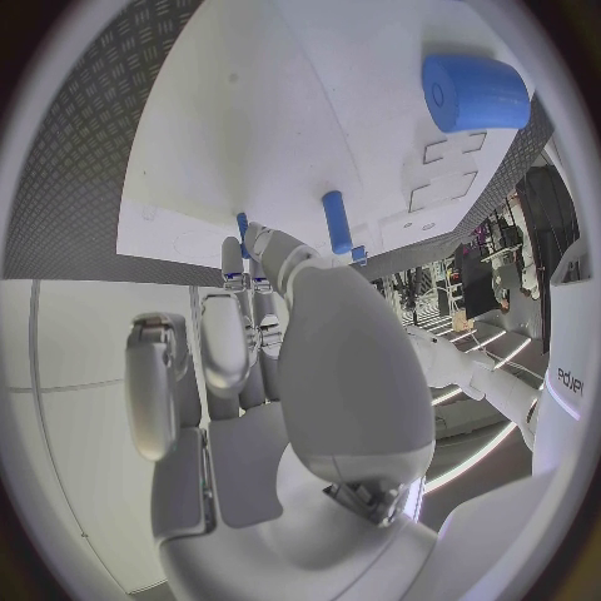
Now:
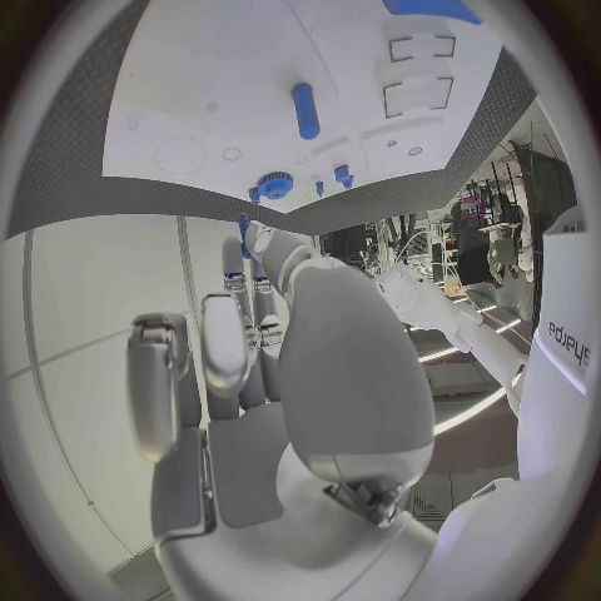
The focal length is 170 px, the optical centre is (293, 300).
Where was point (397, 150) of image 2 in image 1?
[412, 229]
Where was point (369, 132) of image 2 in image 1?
[388, 218]
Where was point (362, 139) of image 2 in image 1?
[380, 224]
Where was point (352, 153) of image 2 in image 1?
[369, 235]
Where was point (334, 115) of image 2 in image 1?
[358, 210]
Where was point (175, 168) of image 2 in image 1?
[194, 253]
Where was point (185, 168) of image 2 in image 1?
[204, 253]
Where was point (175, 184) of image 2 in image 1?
[193, 264]
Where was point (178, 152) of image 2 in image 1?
[197, 241]
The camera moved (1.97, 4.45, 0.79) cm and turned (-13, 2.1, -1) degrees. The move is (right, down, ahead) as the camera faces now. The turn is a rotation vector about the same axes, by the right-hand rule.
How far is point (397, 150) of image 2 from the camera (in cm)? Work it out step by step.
In image 1: (412, 229)
Lens distortion: too large to triangulate
Estimated depth ~ 17.7 cm
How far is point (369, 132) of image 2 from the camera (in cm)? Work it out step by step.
In image 1: (388, 218)
Lens distortion: too large to triangulate
Estimated depth ~ 15.2 cm
